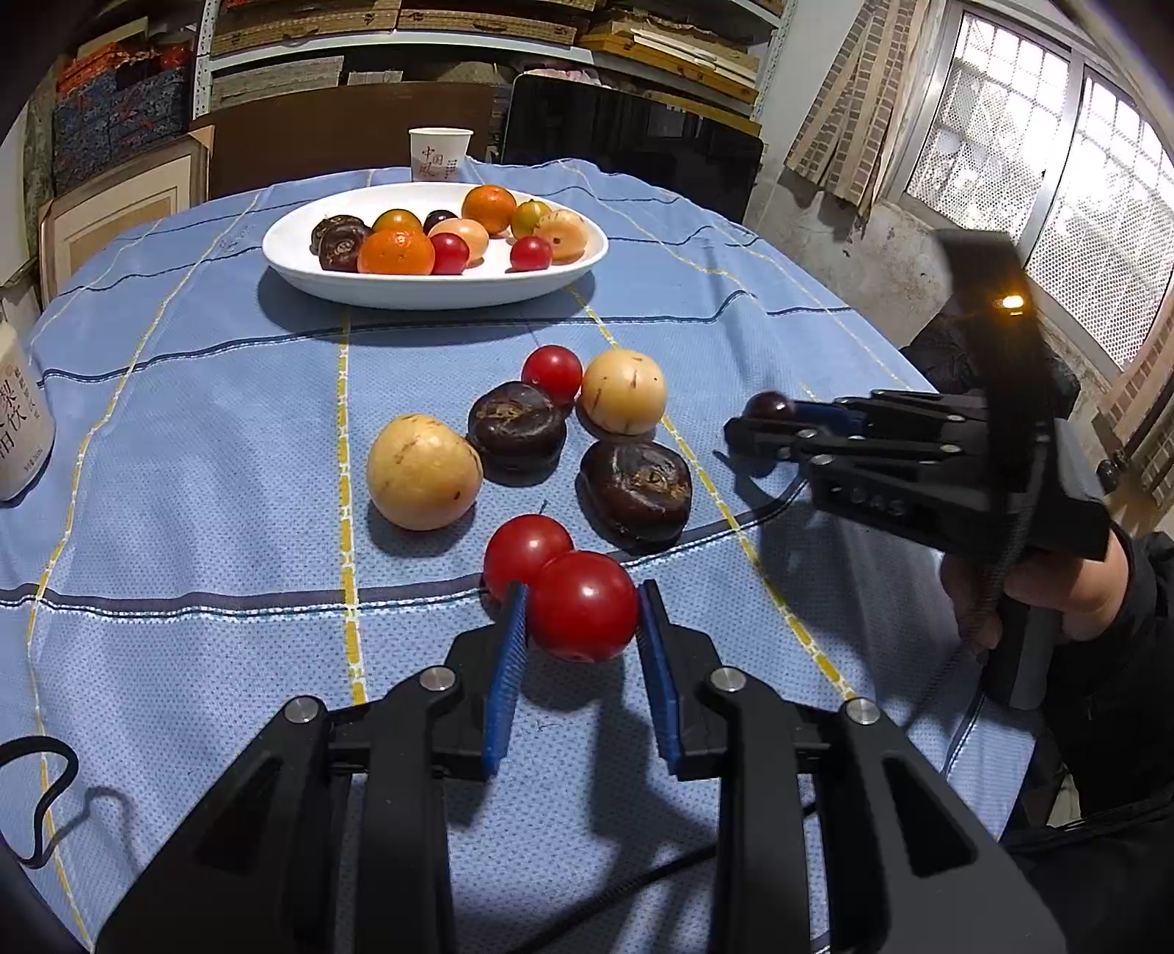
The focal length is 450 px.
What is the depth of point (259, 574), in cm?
12.6
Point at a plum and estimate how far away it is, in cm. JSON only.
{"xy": [767, 405], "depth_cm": 21.0}
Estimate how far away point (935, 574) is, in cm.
19.4
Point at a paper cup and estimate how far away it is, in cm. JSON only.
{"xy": [439, 153], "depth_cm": 36.9}
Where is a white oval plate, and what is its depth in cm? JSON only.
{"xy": [440, 290], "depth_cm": 20.8}
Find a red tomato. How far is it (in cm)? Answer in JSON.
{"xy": [552, 372], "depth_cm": 19.5}
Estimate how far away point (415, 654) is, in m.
0.126
